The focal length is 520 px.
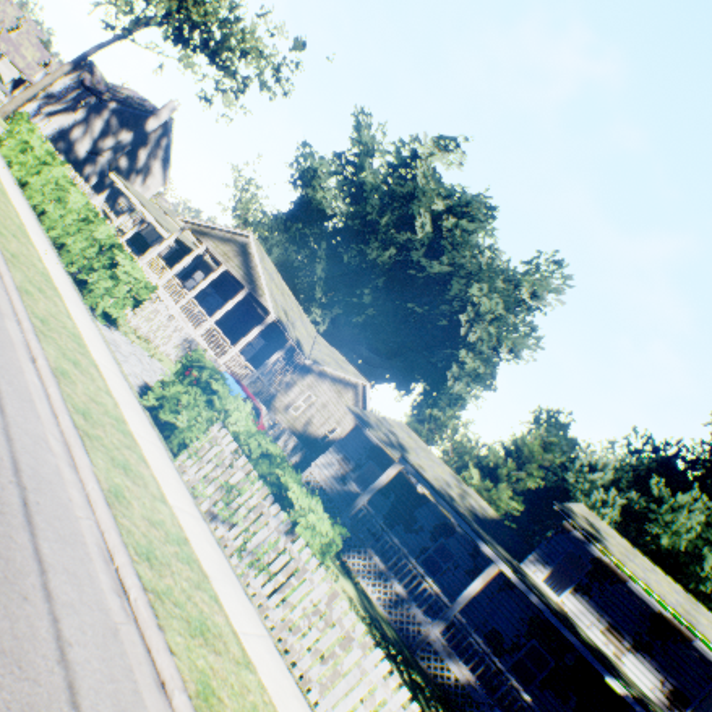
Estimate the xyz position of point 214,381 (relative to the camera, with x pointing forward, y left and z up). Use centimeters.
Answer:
(1079, 302, -52)

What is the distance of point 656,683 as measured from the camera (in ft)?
70.2

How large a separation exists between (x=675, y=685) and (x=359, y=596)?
12.2m

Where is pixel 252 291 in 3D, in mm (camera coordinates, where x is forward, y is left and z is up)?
(25755, 5361, 3358)

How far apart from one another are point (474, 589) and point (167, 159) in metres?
45.8

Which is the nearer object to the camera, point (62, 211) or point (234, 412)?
point (234, 412)

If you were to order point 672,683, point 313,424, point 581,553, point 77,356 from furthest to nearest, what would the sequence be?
point 313,424, point 581,553, point 672,683, point 77,356

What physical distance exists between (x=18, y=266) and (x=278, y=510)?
24.6 ft

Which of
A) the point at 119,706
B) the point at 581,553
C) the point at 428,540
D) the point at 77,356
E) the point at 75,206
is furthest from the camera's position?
the point at 428,540

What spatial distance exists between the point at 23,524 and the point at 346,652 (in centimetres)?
884

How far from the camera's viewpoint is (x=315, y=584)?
336 inches

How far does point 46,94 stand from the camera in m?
45.8

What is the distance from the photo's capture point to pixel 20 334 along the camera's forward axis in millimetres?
8068

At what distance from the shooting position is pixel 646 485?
4390 centimetres

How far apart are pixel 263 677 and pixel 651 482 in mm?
42955

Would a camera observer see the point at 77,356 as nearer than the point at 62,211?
Yes

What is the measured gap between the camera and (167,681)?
5.12 meters

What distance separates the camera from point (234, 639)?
274 inches

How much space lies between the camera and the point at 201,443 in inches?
404

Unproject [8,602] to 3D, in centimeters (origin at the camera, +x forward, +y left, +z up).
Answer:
(401, 276, -194)

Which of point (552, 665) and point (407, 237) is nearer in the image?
point (552, 665)

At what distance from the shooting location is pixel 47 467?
19.5 ft

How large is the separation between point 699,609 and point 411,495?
41.7 ft
